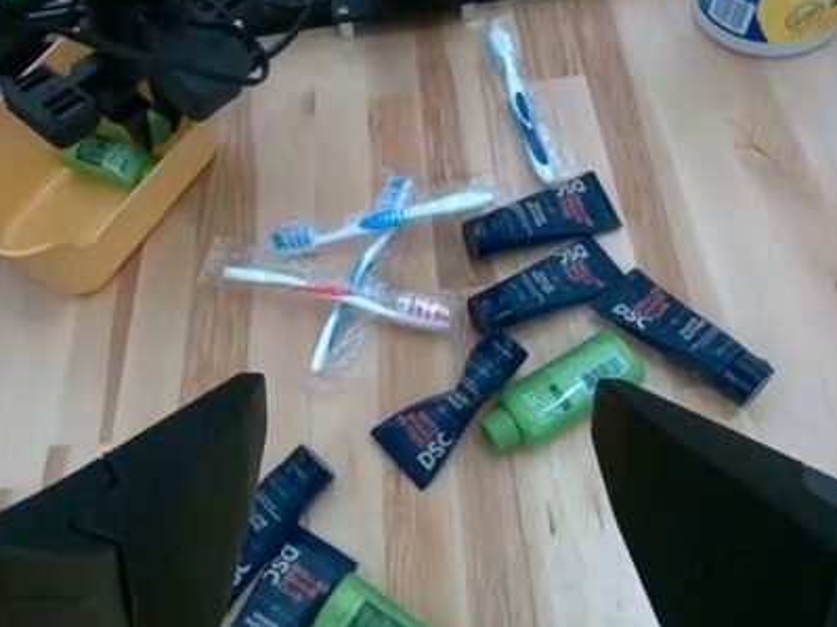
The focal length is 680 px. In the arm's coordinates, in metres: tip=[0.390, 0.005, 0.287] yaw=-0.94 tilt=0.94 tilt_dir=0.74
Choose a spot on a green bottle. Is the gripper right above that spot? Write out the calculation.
Green bottle: pixel (544, 403)
Where the gripper would land: (470, 625)
Error right in the image ≈ 0.050 m
Error up in the image ≈ 0.109 m
Image right, in the arm's axes = (cos(yaw), sin(yaw)) = (cos(-0.94), sin(-0.94)) = (0.590, -0.808)
Image up, in the arm's axes = (-sin(yaw), cos(yaw)) = (0.808, 0.590)
Move = error right * image right + error up * image up = 0.050 * (0.590, -0.808) + 0.109 * (0.808, 0.590) = (0.118, 0.024) m
Goal = tip + move = (0.390, 0.005) + (0.118, 0.024) = (0.508, 0.029) m
Length of the move = sqrt(0.118^2 + 0.024^2) = 0.120 m
Lined up (within 0.02 m)? 0.120 >= 0.02, so no
